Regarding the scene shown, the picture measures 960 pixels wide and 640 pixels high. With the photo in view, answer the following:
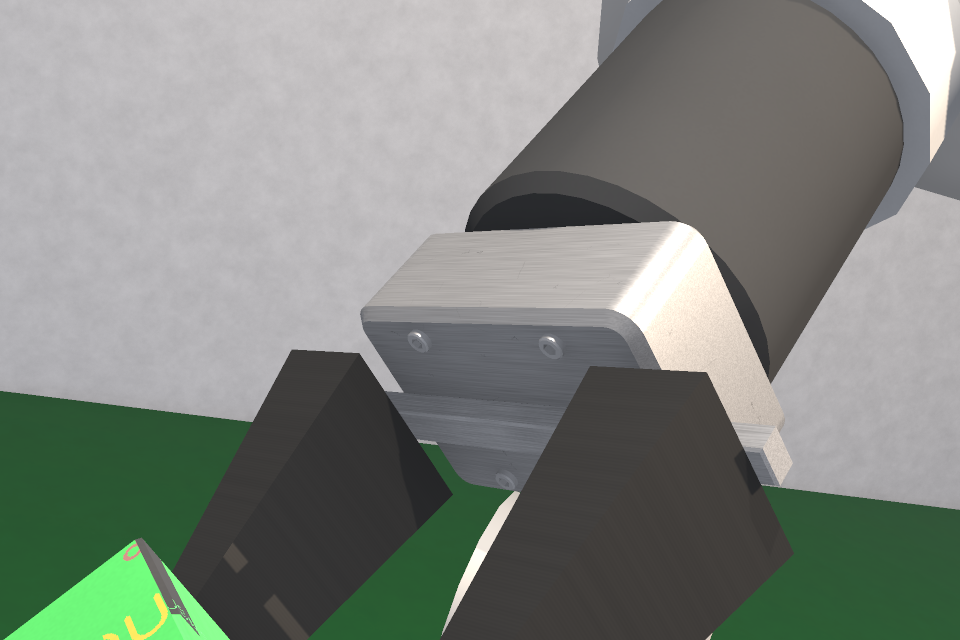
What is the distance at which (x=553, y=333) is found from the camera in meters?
0.201

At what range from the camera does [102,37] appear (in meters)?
2.900

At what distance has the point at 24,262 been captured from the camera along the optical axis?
3.040 metres

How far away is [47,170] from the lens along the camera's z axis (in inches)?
117.14

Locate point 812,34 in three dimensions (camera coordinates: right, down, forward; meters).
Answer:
(0.069, -0.060, 0.244)

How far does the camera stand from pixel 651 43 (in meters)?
0.248

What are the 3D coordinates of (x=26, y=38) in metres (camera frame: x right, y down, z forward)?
(-1.107, -0.687, 2.855)

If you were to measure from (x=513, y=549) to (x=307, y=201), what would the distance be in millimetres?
3069

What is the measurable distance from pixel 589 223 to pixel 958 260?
12.891 feet

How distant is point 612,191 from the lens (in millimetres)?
214

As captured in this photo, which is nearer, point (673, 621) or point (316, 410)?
point (673, 621)

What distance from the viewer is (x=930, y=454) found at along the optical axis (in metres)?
4.086

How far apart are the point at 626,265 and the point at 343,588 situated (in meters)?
0.086

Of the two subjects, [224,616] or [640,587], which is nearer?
[640,587]

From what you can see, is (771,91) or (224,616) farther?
(771,91)

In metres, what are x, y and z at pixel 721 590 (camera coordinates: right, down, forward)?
(0.038, 0.043, 0.184)

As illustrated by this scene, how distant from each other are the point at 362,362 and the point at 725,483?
8.2 cm

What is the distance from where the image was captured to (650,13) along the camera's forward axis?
26.9 centimetres

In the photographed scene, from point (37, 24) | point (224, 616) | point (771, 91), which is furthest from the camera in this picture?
point (37, 24)

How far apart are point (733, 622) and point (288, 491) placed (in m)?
2.925

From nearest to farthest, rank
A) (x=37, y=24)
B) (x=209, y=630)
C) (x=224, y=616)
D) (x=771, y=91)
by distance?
(x=209, y=630) < (x=224, y=616) < (x=771, y=91) < (x=37, y=24)

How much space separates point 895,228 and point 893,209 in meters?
3.661

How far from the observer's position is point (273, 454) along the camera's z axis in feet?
0.734
